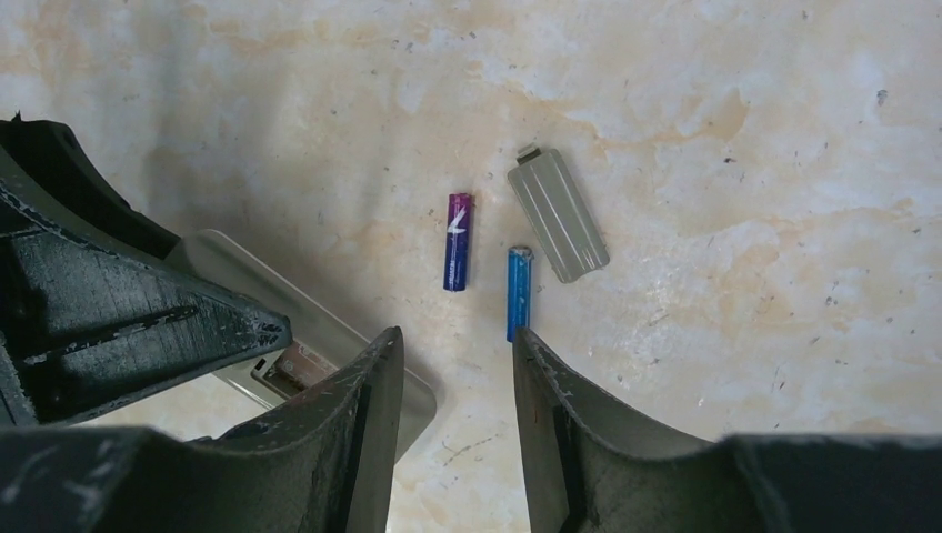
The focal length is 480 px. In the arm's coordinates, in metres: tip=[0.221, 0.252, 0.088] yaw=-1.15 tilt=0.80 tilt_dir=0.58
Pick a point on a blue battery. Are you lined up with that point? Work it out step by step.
Blue battery: at (459, 200)
Spot straight below the gripper: (487, 301)
Gap right in the picture ≈ -0.011 m
Gap up in the picture ≈ 0.046 m
Picture right, in the arm's axes = (cos(yaw), sin(yaw)) = (cos(-1.15), sin(-1.15)) = (0.408, -0.913)
Picture up, in the arm's axes = (-sin(yaw), cos(yaw)) = (0.913, 0.408)
Move = gap right × picture right + gap up × picture up = -0.011 × (0.408, -0.913) + 0.046 × (0.913, 0.408) = (0.038, 0.029) m
Goal = tip + move = (0.221, 0.252) + (0.038, 0.029) = (0.259, 0.281) m
Length of the move = √(0.038² + 0.029²) = 0.048 m
Lined up (within 0.02 m)? 0.048 ≥ 0.02, so no
